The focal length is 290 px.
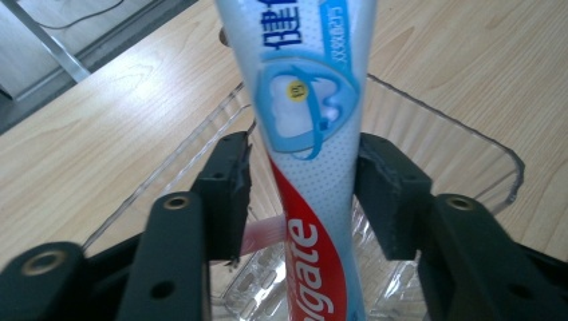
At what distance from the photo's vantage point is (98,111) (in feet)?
0.868

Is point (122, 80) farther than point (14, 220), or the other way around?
point (122, 80)

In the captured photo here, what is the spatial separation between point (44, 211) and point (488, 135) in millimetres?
336

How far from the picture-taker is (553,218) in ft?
0.575

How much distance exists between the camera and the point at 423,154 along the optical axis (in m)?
0.205

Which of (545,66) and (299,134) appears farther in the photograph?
(545,66)

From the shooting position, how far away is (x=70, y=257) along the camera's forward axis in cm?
5.7

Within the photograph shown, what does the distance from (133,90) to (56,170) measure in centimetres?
9.4

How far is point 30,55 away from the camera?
1.328 m

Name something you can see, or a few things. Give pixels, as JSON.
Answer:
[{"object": "clear plastic container", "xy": [469, 134]}]

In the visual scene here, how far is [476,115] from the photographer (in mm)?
215

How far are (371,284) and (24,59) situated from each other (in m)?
1.767

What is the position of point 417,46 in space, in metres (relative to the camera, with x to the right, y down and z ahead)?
(0.120, -0.101, 0.256)

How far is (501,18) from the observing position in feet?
0.855

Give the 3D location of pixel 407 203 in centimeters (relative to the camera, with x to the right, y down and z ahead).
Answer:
(3.2, 1.1, 7.4)

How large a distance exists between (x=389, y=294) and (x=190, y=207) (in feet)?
0.470

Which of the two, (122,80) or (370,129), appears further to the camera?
(122,80)

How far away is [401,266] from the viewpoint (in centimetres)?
17.2
